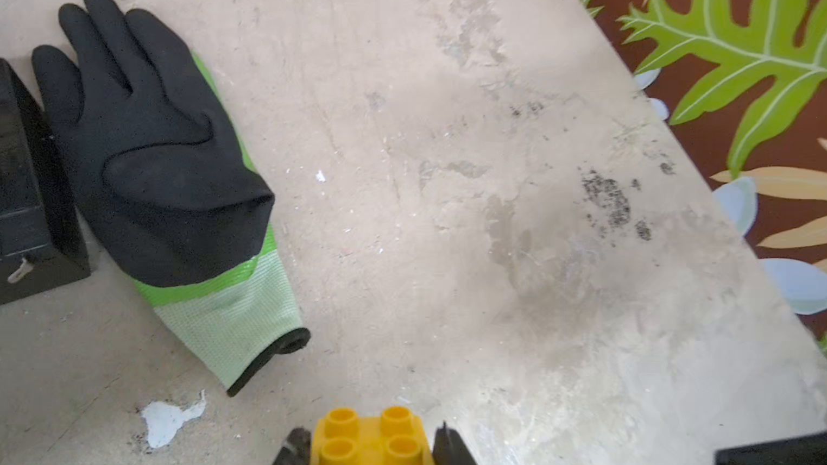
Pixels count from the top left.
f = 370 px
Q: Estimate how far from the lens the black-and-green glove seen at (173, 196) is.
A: Around 210 millimetres.
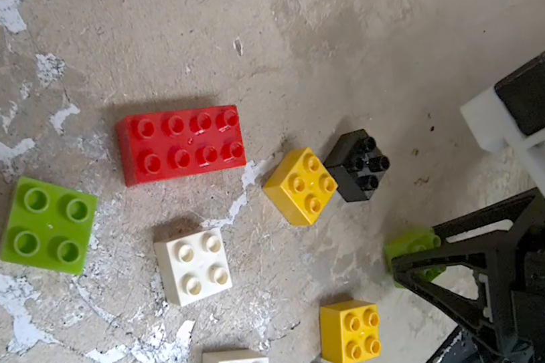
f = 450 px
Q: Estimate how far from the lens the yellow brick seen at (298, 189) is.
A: Around 262 millimetres.
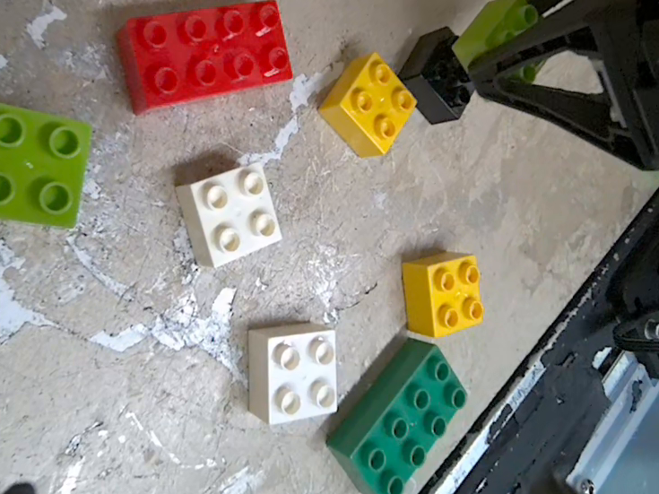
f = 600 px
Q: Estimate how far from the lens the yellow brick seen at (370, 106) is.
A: Around 267 millimetres.
